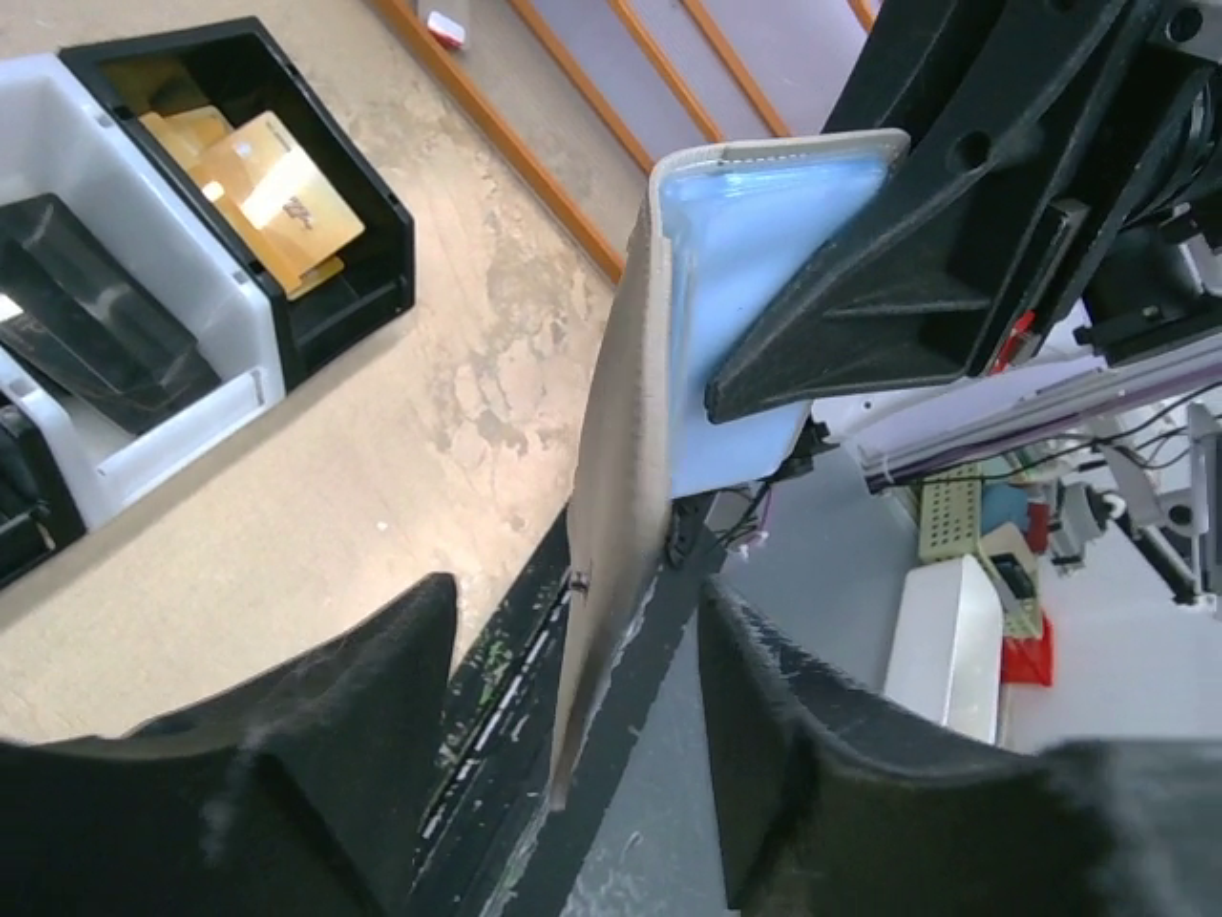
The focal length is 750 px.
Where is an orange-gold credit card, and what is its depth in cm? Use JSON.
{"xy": [260, 170], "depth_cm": 43.9}
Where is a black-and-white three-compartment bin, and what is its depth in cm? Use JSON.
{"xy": [117, 253], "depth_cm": 38.5}
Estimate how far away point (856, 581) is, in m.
0.86
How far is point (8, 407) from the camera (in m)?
0.28
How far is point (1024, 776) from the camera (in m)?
0.03
